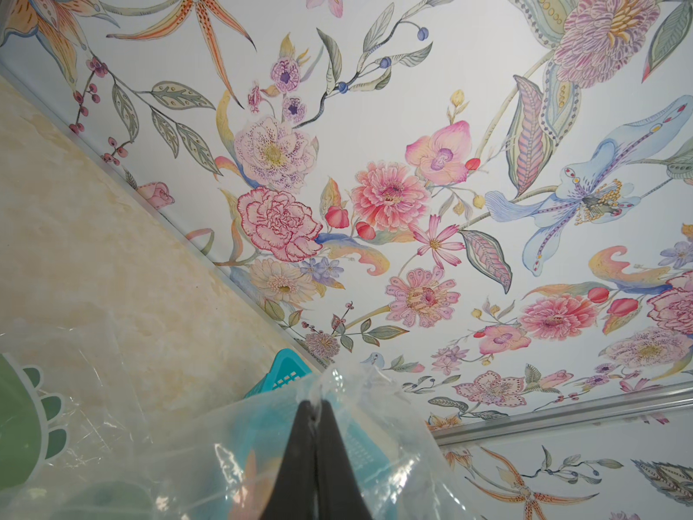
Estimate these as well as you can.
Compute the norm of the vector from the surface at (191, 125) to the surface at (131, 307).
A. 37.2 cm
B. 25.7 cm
B
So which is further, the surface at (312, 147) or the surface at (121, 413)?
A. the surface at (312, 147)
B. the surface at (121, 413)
A
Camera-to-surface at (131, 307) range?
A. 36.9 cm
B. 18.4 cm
A
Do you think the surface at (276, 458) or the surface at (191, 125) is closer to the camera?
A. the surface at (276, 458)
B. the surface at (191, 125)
A
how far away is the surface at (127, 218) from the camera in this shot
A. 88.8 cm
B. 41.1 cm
B
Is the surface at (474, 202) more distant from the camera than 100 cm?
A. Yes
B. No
B
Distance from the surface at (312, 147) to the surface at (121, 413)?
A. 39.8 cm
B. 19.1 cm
A
